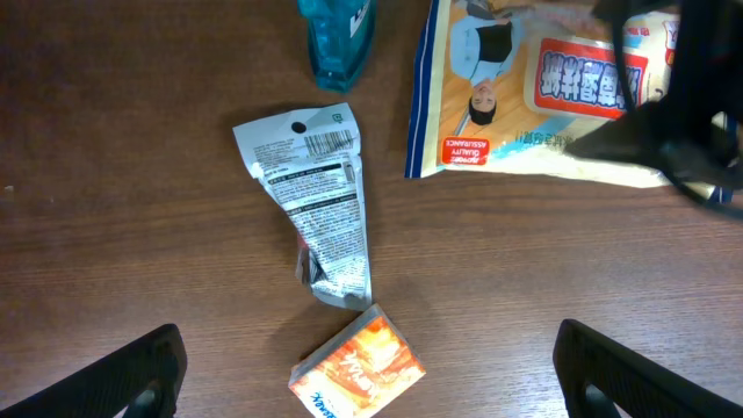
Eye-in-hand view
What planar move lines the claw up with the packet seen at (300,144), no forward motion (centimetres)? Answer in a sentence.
Shift it 4.5 centimeters left and 0.4 centimeters up.
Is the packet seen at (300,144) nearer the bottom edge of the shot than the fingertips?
No.
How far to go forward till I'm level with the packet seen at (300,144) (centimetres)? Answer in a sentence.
It's 16.2 centimeters.
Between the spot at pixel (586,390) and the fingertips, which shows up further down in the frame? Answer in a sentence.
The spot at pixel (586,390) is further down in the frame.
